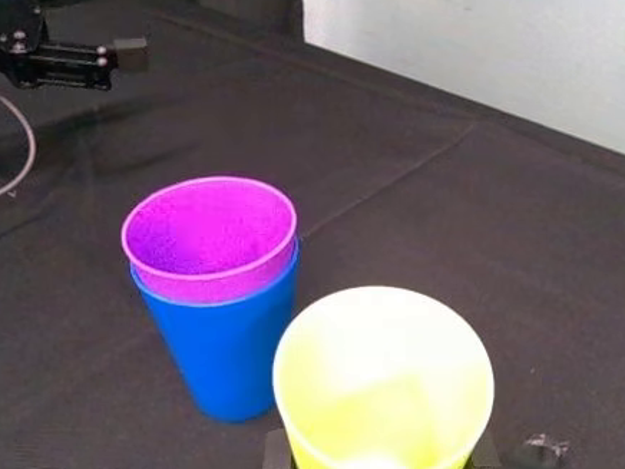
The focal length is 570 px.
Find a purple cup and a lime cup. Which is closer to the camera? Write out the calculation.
Purple cup: pixel (211, 231), depth ≈ 24.1 cm
Lime cup: pixel (380, 410), depth ≈ 18.6 cm
Comparison: 18.6 < 24.1
Closer: lime cup
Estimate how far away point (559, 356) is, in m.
0.285
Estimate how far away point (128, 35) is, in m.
0.649
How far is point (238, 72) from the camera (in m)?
0.564
